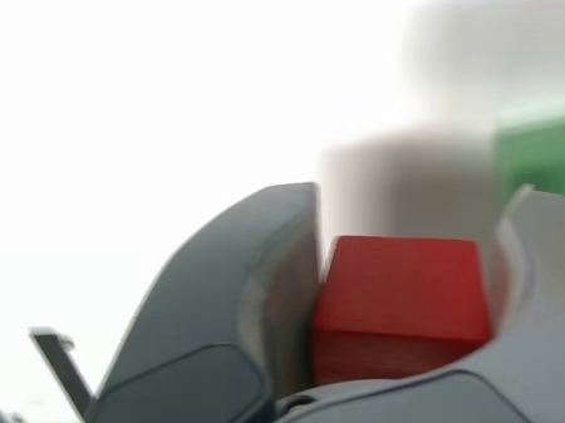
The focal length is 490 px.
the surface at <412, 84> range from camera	7.4 in
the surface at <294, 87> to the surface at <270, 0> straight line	1.3 in
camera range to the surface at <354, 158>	8.1 in
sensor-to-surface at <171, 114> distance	8.6 in
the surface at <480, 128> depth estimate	7.4 in
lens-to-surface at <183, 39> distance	7.9 in
